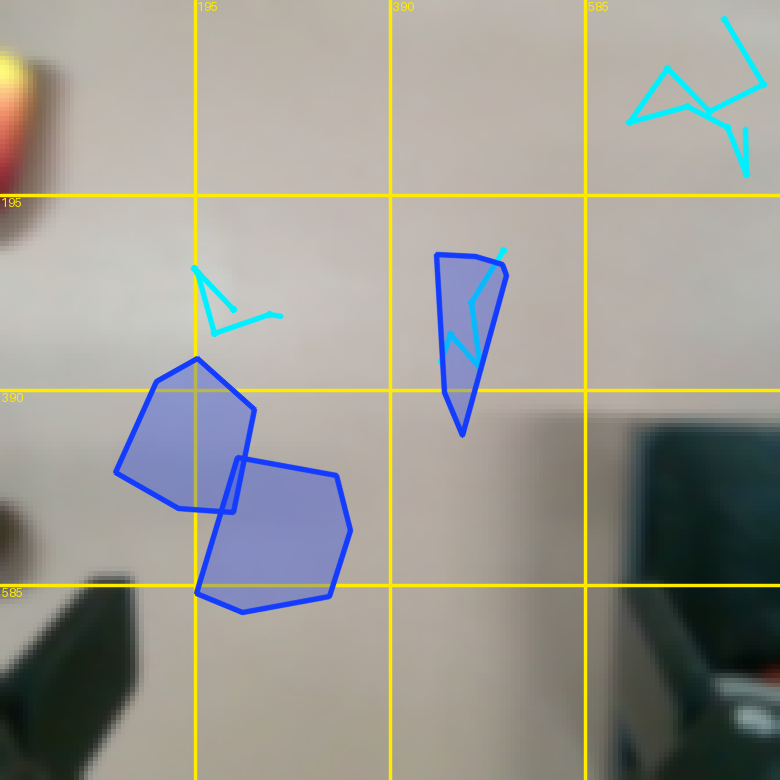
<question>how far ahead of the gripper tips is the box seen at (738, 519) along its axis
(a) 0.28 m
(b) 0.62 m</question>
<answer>(a)</answer>
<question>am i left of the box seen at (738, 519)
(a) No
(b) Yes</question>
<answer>(b)</answer>
